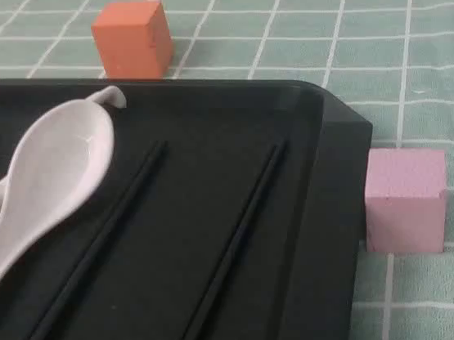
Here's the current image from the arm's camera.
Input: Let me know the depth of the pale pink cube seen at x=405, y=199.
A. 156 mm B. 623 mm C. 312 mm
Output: C
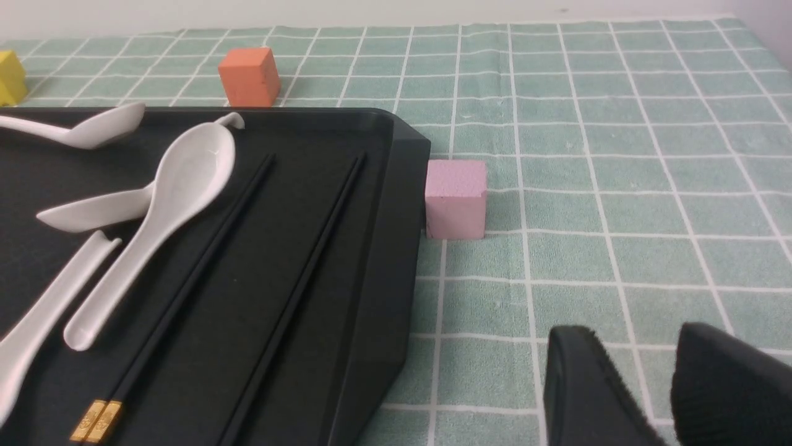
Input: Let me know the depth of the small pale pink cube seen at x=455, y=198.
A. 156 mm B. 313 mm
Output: B
